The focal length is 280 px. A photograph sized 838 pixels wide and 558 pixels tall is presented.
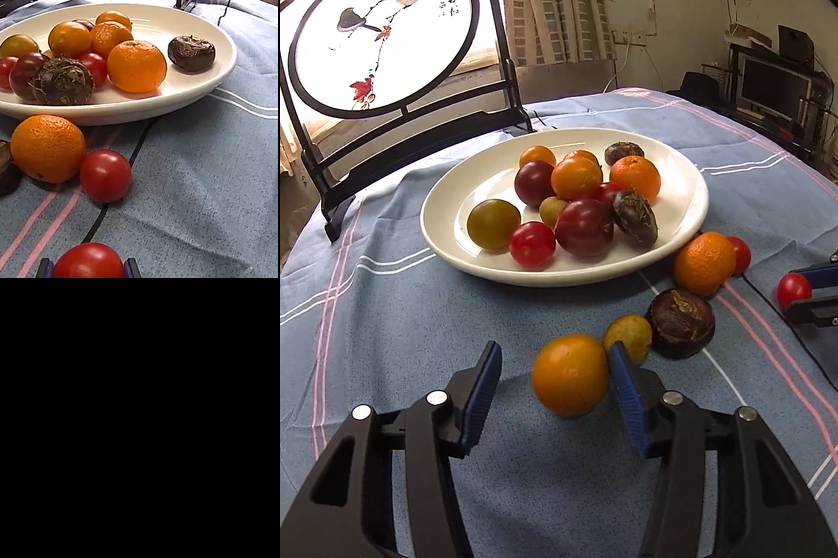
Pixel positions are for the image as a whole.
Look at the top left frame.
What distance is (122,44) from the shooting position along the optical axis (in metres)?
0.212

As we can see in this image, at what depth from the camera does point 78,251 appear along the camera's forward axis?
0.105m

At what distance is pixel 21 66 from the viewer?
0.198 metres

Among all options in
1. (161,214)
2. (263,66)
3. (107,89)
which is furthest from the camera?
(263,66)

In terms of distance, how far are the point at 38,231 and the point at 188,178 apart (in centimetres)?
8.8

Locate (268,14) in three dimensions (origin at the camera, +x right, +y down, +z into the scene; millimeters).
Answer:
(261, -255, 478)

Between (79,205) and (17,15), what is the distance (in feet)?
1.386

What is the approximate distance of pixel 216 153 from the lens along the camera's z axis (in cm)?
18.4

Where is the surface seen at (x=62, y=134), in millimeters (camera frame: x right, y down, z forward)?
(-40, -3, 145)

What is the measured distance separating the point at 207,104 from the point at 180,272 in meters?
0.144

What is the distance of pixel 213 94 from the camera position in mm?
241

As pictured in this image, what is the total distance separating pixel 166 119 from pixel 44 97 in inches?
3.40

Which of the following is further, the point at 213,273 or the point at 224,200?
the point at 224,200

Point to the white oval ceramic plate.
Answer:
(222,66)

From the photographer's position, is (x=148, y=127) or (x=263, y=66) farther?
(x=263, y=66)

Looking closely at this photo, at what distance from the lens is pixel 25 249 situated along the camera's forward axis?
0.422ft

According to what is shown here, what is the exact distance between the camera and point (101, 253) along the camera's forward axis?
0.345 ft

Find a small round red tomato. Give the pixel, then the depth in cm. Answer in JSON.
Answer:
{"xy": [88, 276], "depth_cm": 9.7}

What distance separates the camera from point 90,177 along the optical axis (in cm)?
14.4
